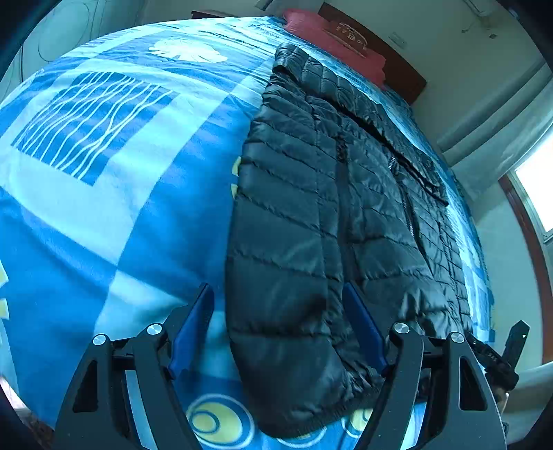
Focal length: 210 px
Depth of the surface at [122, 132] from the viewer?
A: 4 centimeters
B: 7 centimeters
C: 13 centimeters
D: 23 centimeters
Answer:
C
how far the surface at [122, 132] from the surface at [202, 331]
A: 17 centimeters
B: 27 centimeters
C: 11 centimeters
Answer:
A
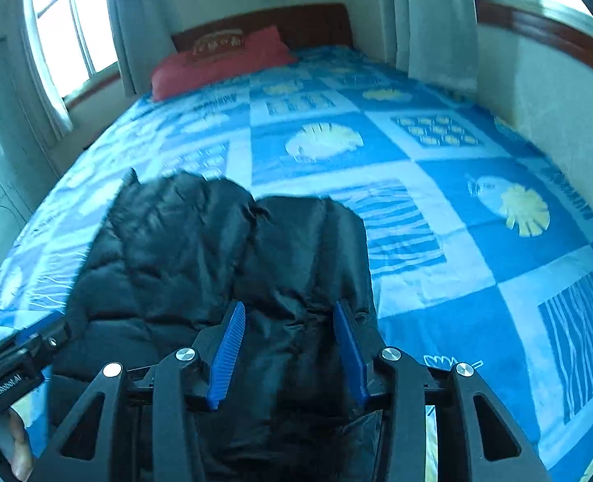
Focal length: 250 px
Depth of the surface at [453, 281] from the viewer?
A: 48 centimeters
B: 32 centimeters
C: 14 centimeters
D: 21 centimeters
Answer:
D
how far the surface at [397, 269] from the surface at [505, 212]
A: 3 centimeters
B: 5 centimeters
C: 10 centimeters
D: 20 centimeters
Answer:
D
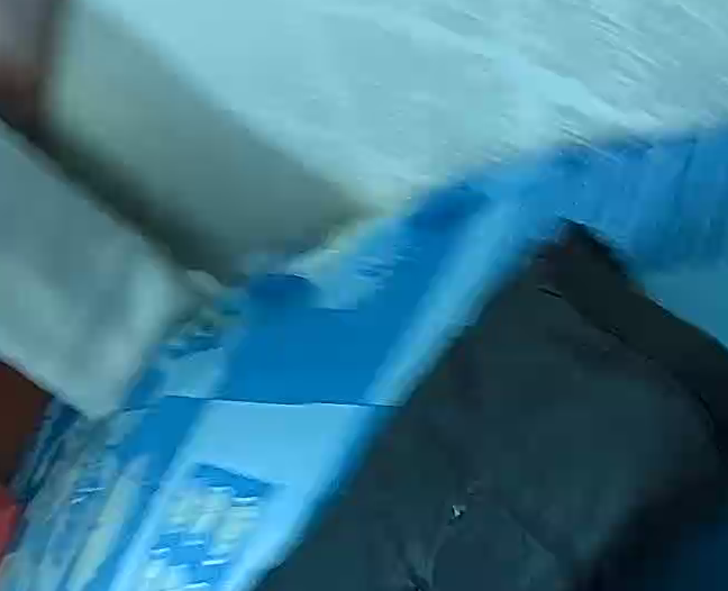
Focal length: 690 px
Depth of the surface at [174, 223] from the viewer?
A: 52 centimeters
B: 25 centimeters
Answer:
A
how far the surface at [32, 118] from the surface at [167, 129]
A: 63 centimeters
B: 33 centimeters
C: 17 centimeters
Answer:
C
